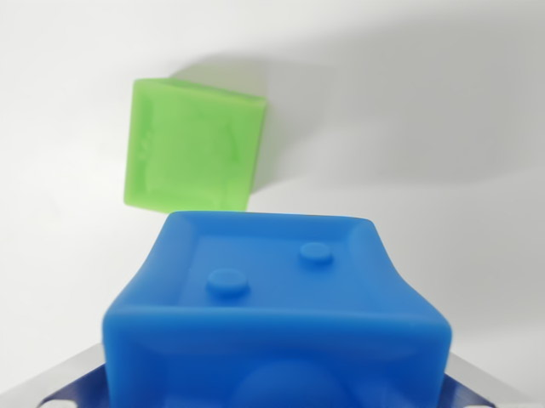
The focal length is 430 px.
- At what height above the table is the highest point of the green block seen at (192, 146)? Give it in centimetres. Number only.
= 5.1
